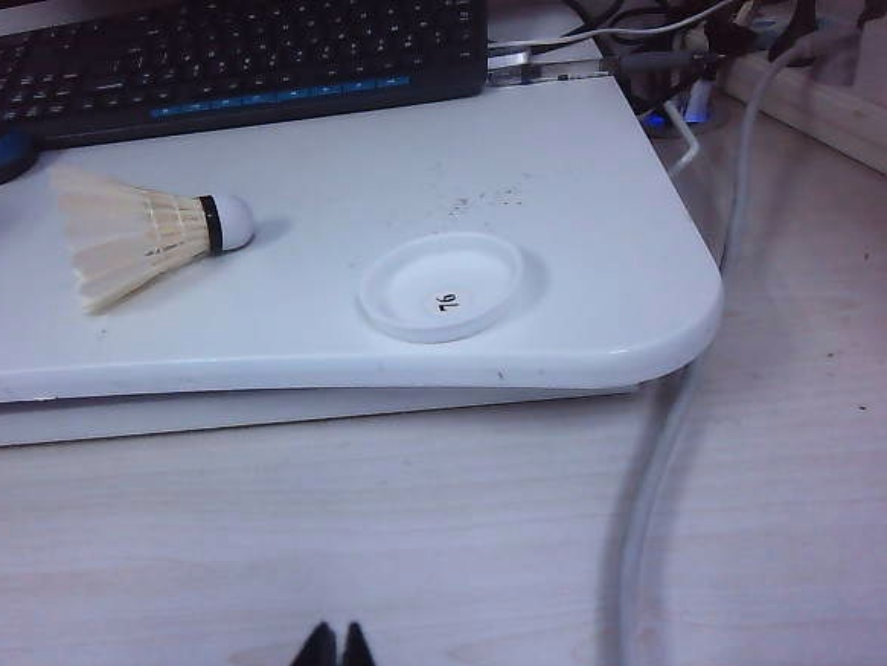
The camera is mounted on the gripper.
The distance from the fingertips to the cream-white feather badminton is 27.0 centimeters.
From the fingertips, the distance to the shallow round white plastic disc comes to 21.2 centimeters.
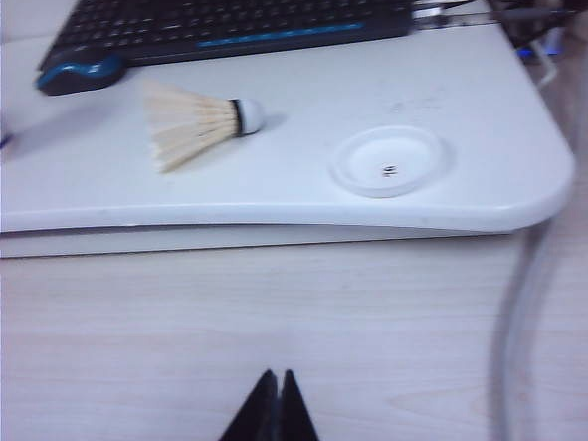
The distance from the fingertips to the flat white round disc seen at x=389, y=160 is 21.0 centimeters.
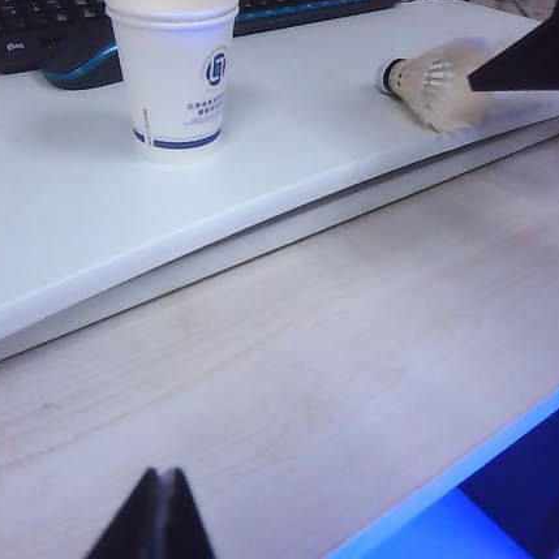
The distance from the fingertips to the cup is 25.9 centimeters.
